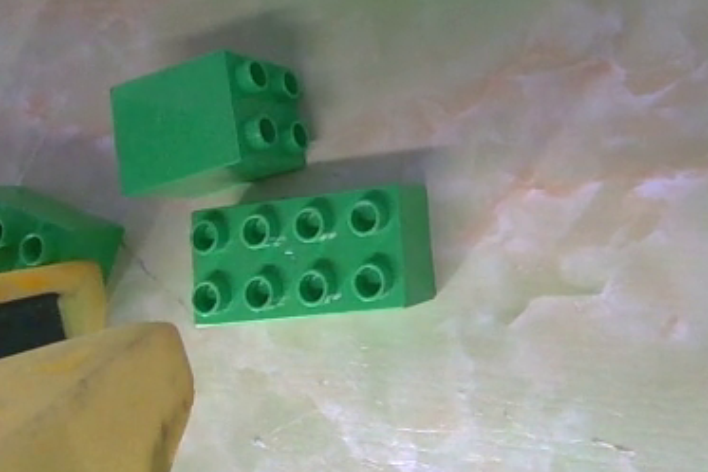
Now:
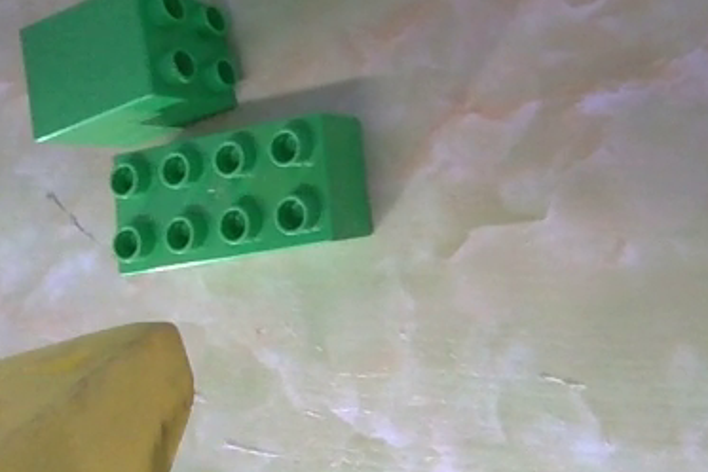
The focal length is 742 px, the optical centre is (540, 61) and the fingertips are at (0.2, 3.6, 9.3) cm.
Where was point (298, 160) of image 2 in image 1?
[376, 230]
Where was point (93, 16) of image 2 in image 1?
[184, 81]
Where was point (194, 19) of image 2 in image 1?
[274, 85]
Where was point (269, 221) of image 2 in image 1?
[346, 286]
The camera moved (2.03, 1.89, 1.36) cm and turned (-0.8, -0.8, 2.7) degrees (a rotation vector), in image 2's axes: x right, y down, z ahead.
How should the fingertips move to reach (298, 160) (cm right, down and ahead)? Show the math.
Match in image 1: (376, 230)
Lens distortion: small
Corrected for the turn = (376, 230) rotated by (0.8, 0.8, -2.7) degrees = (395, 226)
Parallax in x = 395 - 298 = 97 px
Pixels from centre = 395 - 540 = -145 px
Depth = (focal length * move right - pixels from centre * move ahead) / parallax = (742 * 2.03 - (-145) * 1.36) / 97 = (1506.26 - (-197.2)) / 97 = 1703.46 / 97 = 17.6 cm
Right of the camera = (x - centre x) * depth / focal length = (298 - 540) * 17.6 / 742 = -5.7 cm
Down from the camera = (y - centre y) * depth / focal length = (160 - 61) * 17.6 / 742 = 2.3 cm
From the fingertips = (right, down, depth) - fingertips = (-5.7, 2.3, 17.6) - (0.2, 3.6, 9.3) = (-5.9, -1.3, 8.3) cm
Between the fingers? no
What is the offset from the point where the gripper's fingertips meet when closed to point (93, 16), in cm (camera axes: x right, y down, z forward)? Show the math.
Match in image 1: (184, 81)
Lens distortion: small
Corrected for the turn = (184, 81) rotated by (0.8, 0.8, -2.7) degrees = (198, 87)
Parallax in x = 198 - 93 = 105 px
Pixels from centre = 198 - 540 = -342 px
Depth = (focal length * move right - pixels from centre * move ahead) / parallax = (742 * 2.03 - (-342) * 1.36) / 105 = (1506.26 - (-465.12)) / 105 = 1971.38 / 105 = 18.8 cm
Right of the camera = (x - centre x) * depth / focal length = (93 - 540) * 18.8 / 742 = -11.3 cm
Down from the camera = (y - centre y) * depth / focal length = (16 - 61) * 18.8 / 742 = -1.1 cm
From the fingertips = (right, down, depth) - fingertips = (-11.3, -1.1, 18.8) - (0.2, 3.6, 9.3) = (-11.5, -4.7, 9.5) cm
Between the fingers? no
